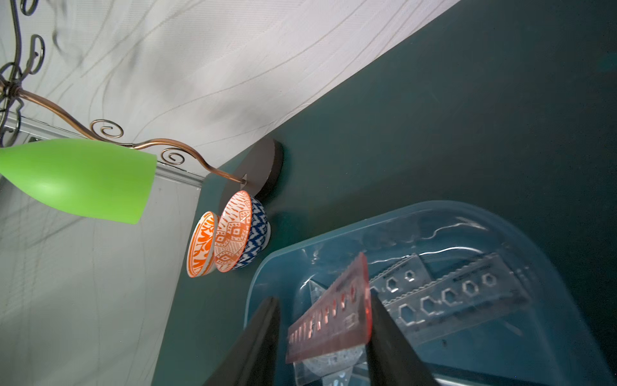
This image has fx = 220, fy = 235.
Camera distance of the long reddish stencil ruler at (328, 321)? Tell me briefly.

About 112 millimeters from the camera.

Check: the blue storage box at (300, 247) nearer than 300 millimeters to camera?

yes

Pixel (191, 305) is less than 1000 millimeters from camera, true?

yes

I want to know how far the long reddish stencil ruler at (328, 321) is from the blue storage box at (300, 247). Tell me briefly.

~105 millimeters

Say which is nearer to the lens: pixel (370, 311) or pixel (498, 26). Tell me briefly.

pixel (370, 311)

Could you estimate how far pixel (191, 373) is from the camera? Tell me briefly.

About 390 millimeters.

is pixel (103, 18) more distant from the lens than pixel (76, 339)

no

